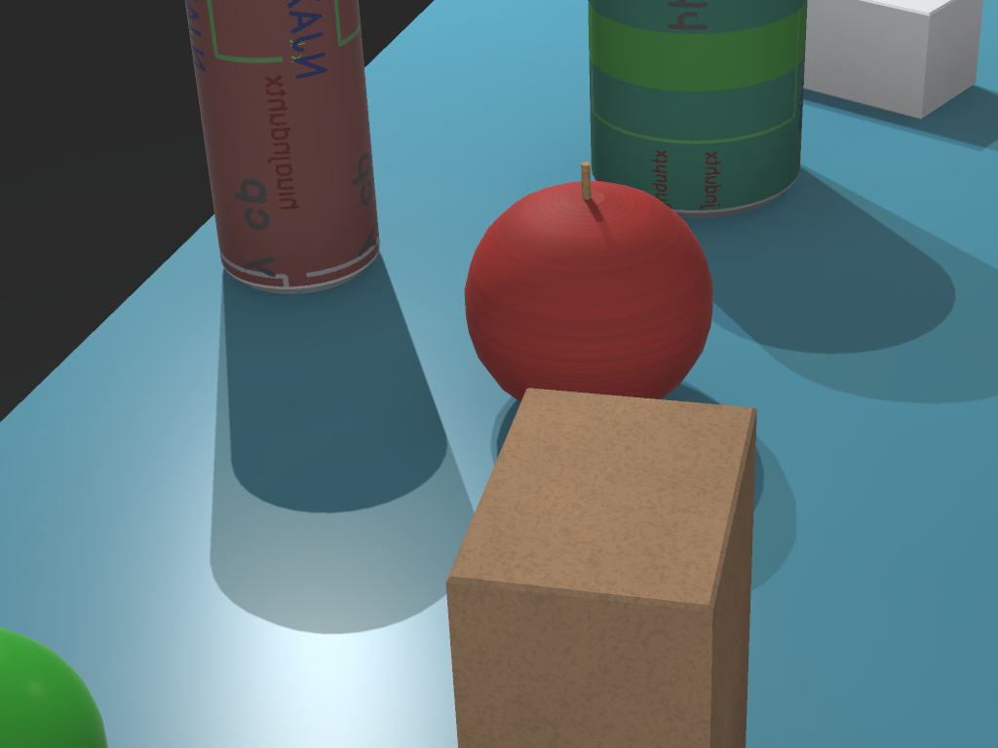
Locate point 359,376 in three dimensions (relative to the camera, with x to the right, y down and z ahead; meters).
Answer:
(-0.042, 0.001, 0.557)

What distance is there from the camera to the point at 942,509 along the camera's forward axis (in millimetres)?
487

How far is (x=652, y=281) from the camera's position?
0.494 m

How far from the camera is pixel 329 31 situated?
56.0 cm

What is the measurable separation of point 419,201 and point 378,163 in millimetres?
37

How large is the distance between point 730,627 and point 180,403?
0.811 feet

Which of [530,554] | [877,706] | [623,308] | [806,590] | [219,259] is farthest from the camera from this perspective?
[219,259]

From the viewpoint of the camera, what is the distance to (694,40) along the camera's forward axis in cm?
59.9

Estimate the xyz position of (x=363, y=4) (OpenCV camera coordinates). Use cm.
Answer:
(-20.3, -55.3, 277.2)

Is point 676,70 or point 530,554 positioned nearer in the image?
point 530,554

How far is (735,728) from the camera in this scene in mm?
378

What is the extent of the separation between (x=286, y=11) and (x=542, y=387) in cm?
14.2

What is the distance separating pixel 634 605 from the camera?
1.031 ft

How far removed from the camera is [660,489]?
13.41 inches

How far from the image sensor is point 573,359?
1.624 ft

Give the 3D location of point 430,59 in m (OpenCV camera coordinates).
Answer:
(-0.029, -0.131, 0.771)

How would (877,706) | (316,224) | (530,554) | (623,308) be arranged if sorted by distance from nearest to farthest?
(530,554), (877,706), (623,308), (316,224)

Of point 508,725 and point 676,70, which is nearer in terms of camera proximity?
point 508,725

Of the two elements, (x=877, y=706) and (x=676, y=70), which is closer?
(x=877, y=706)

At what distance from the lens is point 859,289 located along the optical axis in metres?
0.589

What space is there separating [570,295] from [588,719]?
0.592ft

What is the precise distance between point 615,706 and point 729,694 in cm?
3.9

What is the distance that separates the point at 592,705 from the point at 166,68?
92.92 inches
